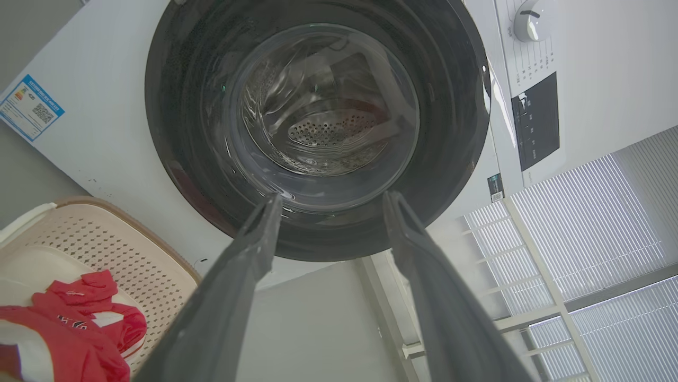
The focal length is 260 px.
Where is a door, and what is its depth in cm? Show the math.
Pixel: (180, 105)
Opposite edges: (150, 131), (486, 131)
Span in the image = 486 - 150 = 336 px
Physical span ≈ 49.5 cm
Depth = focal length · physical span / span in the image = 260 · 49.5 / 336 = 38.3 cm
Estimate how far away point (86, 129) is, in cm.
41.5
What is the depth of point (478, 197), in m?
0.517
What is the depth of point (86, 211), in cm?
39.0
